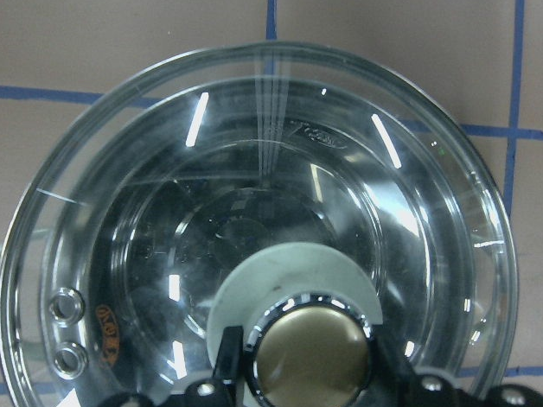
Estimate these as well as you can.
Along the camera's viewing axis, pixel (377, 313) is 6.9in out.
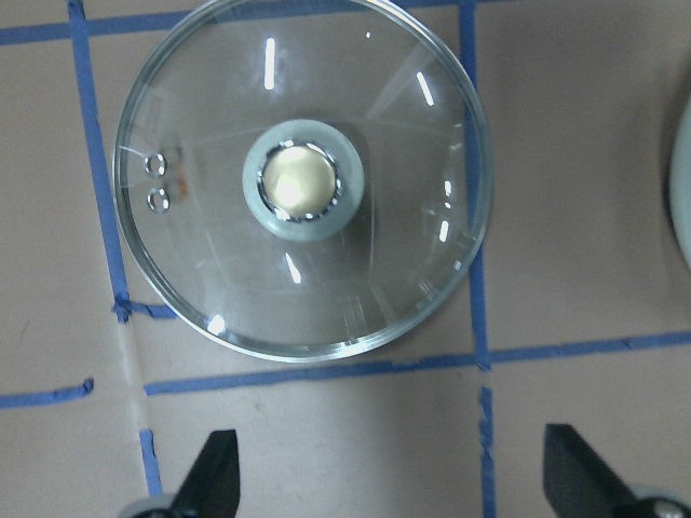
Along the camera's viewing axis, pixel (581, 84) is 12.6in out.
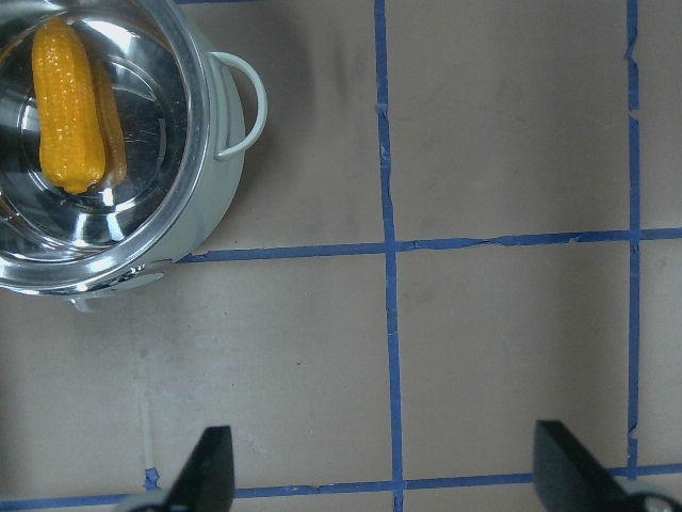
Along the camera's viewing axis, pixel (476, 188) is 18.4in out.
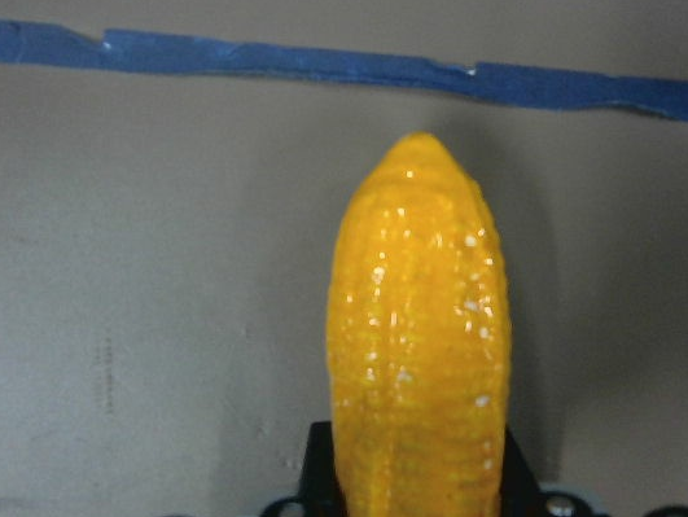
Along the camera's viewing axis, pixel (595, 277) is 5.9in out.
